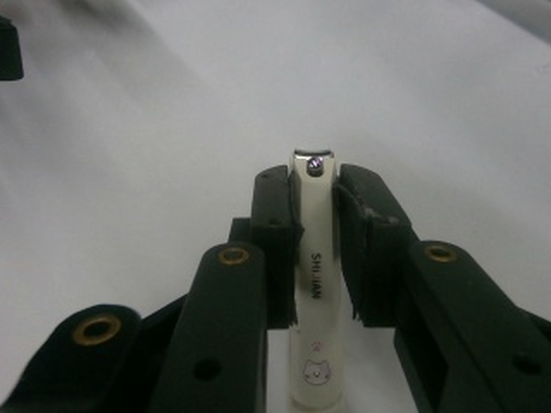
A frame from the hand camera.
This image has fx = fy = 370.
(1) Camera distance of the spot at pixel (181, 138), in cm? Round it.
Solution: 16 centimeters
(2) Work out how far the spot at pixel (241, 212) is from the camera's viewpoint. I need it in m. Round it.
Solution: 0.14 meters
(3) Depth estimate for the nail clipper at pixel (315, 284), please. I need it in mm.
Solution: 96 millimeters
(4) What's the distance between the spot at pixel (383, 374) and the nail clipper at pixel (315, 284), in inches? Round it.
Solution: 2 inches
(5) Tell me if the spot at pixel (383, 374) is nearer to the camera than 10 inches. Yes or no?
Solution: yes
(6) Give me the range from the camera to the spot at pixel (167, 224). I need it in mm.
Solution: 150 millimeters
